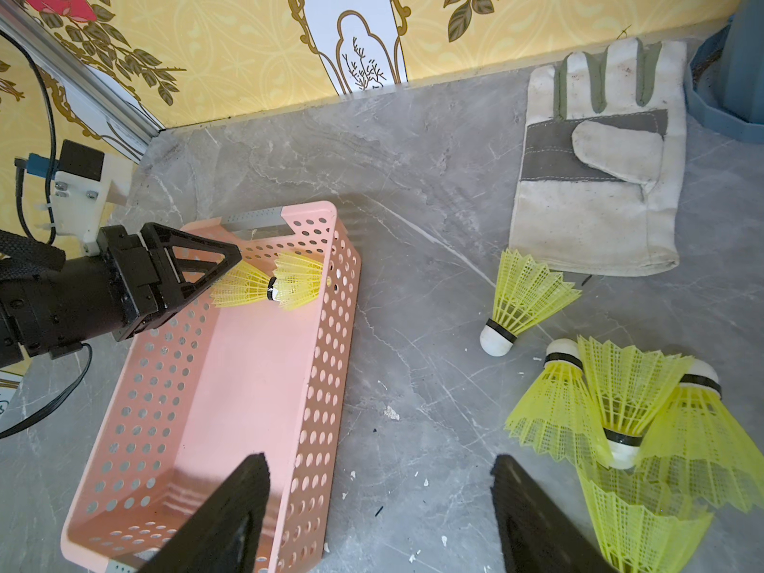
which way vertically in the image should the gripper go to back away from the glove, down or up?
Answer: down
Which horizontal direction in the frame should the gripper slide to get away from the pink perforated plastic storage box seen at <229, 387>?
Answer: right
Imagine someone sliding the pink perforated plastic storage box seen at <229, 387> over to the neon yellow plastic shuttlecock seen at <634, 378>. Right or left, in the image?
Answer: right
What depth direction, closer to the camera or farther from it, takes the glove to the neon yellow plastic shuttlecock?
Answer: closer
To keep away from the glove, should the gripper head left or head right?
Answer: left
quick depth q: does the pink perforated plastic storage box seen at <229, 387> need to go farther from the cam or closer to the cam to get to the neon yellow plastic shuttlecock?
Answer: closer
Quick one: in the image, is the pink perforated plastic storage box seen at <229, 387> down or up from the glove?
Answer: down
